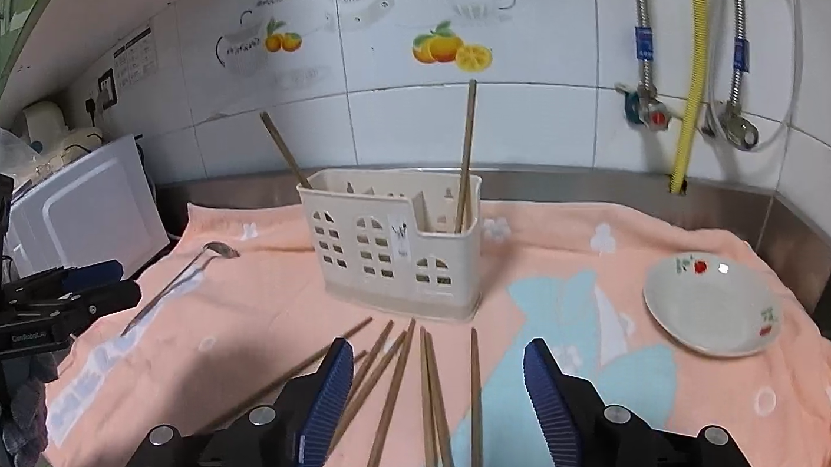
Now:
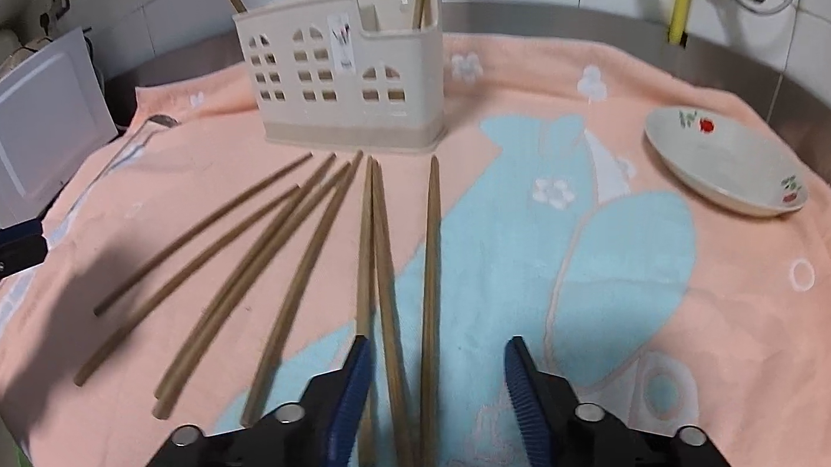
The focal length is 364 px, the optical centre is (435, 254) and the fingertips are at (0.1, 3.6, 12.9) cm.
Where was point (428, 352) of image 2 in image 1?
out of view
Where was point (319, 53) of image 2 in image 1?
[379, 241]
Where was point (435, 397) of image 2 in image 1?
out of view
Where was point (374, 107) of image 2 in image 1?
[425, 287]
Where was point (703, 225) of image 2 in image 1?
[685, 373]
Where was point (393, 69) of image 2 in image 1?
[442, 262]
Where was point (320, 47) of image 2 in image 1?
[380, 236]
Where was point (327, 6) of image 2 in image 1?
[387, 205]
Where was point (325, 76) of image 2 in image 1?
[384, 259]
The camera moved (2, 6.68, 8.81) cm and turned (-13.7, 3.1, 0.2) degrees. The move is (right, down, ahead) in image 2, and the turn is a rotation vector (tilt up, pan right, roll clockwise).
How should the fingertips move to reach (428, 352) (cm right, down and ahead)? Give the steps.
Same point in image 1: out of view, so can't triangulate
Depth by eye ≈ 17.0 cm
Right of the camera = (x − centre x) × depth ÷ focal length = (428 − 435) × 17.0 ÷ 364 = -0.3 cm
Down from the camera = (y − centre y) × depth ÷ focal length = (352 − 254) × 17.0 ÷ 364 = 4.6 cm
From the fingertips = (right, down, depth) − fingertips = (-0.3, 4.6, 17.0) − (0.1, 3.6, 12.9) = (-0.4, 1.0, 4.1) cm
Is that point where the fingertips would close? no
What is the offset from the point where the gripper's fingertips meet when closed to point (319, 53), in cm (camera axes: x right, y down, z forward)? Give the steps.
Same point in image 1: (379, 241)
Lens distortion: too large to triangulate
Depth by eye ≈ 25.3 cm
Right of the camera ≈ -9.5 cm
Down from the camera ≈ -16.4 cm
From the fingertips = (right, down, depth) − fingertips = (-9.5, -16.4, 25.3) − (0.1, 3.6, 12.9) = (-9.6, -20.0, 12.4) cm
Is that point where the fingertips would close? no
